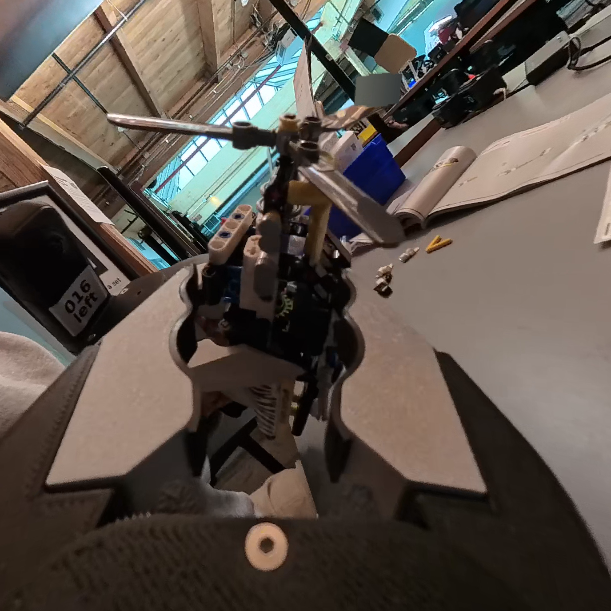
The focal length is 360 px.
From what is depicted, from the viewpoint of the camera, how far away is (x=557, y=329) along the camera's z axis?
19.1cm

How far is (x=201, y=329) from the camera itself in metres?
0.172

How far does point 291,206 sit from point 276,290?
33mm

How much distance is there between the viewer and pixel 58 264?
0.197 m

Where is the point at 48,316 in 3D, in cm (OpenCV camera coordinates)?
(-15.7, 0.6, 20.1)

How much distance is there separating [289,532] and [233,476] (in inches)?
35.13

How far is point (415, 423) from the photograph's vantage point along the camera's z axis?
75 millimetres

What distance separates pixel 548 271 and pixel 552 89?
1.368ft

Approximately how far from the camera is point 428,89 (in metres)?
2.648

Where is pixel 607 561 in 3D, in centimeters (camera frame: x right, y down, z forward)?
(8.5, 7.3, 11.5)

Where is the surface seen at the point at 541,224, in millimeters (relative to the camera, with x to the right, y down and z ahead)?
(165, -59, 274)

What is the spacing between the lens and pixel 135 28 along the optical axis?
12.335 ft

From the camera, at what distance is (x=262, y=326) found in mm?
153

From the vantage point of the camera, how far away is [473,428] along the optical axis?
0.247 feet

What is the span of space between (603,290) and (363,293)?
0.145 meters

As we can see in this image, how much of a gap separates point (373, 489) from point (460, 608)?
0.024 m

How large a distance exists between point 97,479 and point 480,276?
0.913 ft

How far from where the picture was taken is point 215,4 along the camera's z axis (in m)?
4.176
